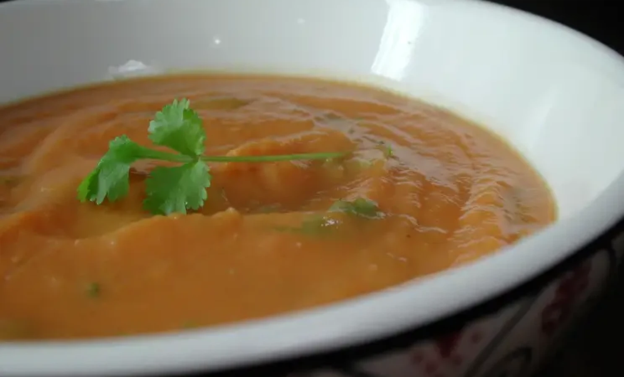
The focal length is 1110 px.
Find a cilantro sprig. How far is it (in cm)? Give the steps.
Location: (167, 179)
Edges: (83, 179), (345, 153)
Size in the image = √((345 - 83)² + (179 - 153)²) = 263 px
Actual size ≈ 6.2 cm
Distance from the camera = focal length × actual size / size in the image = 1110 × 6.2 / 263 = 26.2 cm
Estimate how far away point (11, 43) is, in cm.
33.9
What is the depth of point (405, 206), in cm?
26.0
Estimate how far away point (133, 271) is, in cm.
22.9
